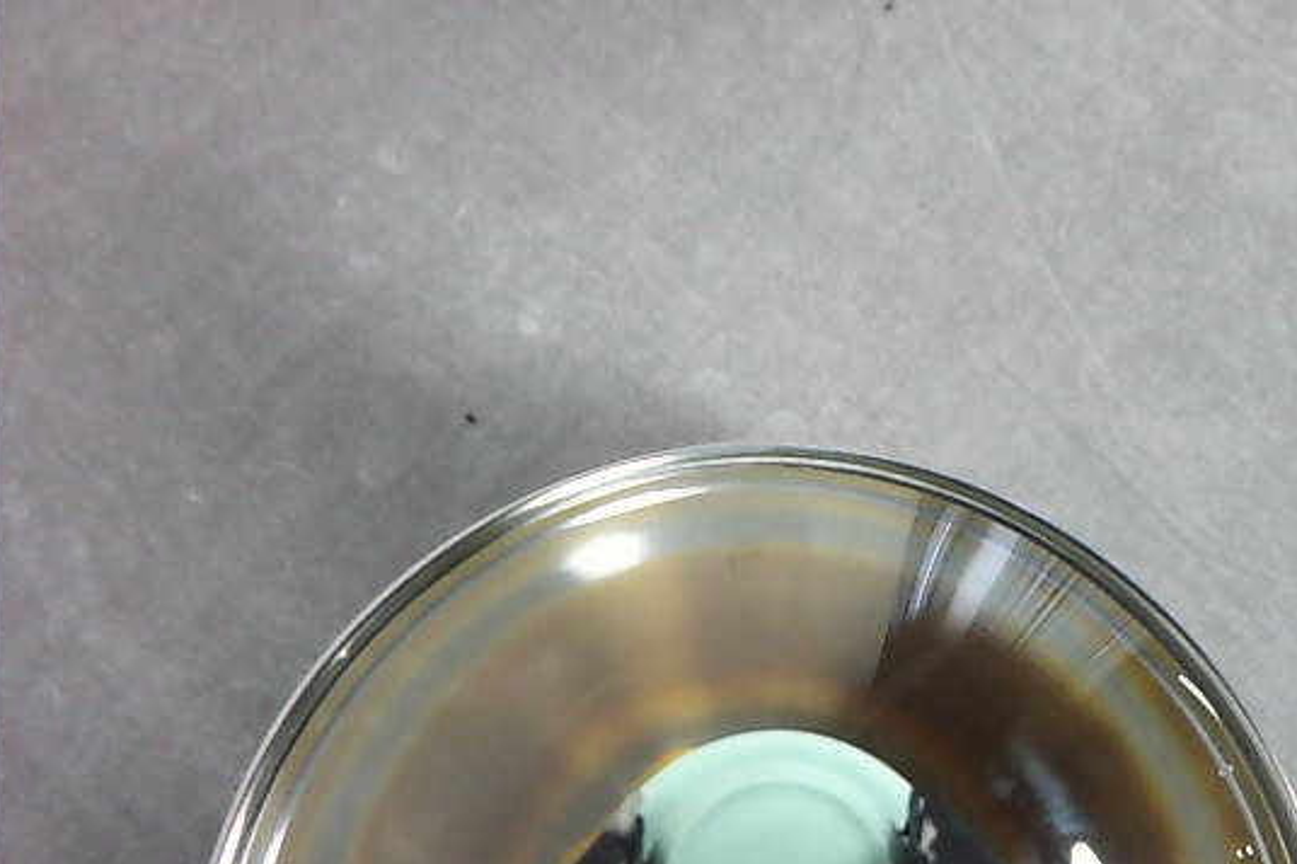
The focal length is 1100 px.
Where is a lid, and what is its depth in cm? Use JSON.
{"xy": [659, 606], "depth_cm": 18.2}
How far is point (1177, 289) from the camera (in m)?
0.375
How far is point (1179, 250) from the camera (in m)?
0.380
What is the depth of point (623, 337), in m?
0.365
